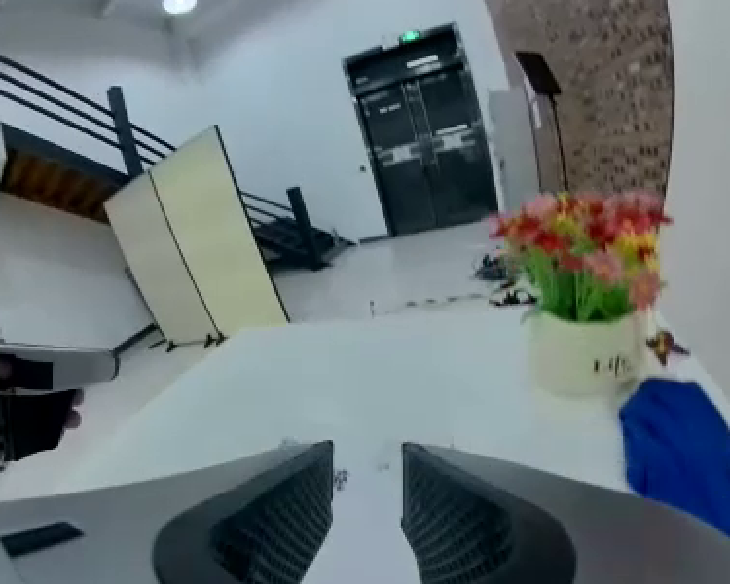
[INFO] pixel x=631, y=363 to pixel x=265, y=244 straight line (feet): 16.3
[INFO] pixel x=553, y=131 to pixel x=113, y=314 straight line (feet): 19.2
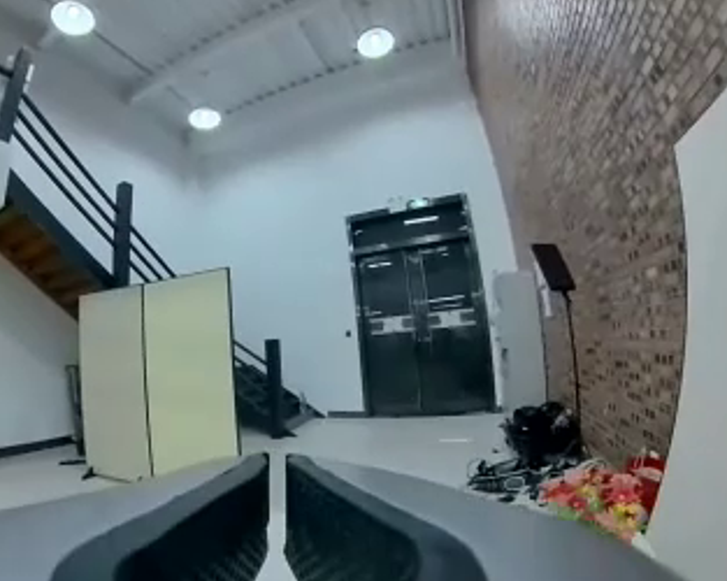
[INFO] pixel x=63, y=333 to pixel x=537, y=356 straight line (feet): 19.4
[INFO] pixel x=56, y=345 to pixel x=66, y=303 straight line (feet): 1.9
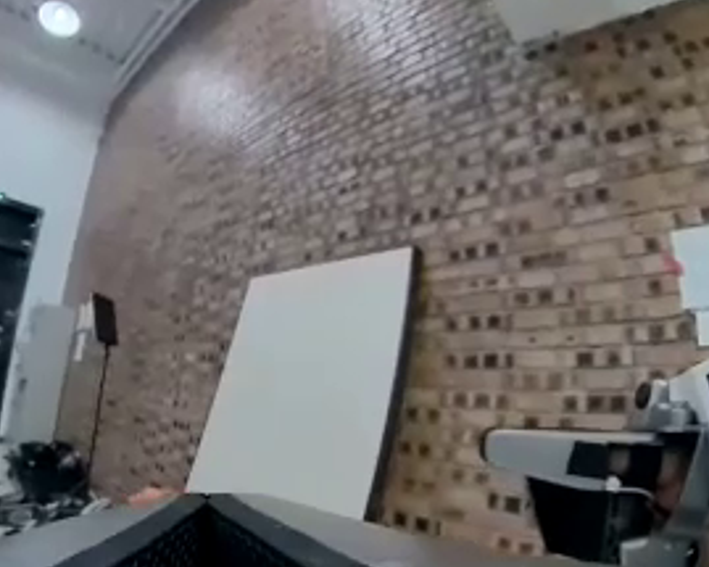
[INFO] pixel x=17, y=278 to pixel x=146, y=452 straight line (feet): 11.8
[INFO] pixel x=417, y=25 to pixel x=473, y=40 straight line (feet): 1.2
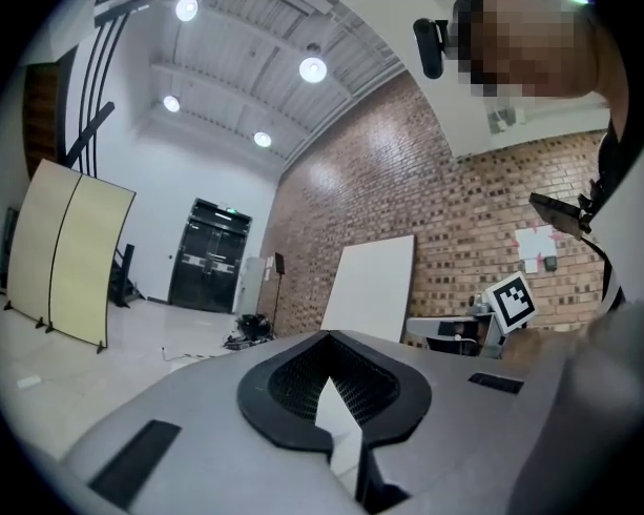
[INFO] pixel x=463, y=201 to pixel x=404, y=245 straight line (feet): 2.2
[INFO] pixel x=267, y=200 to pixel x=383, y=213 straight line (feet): 16.3
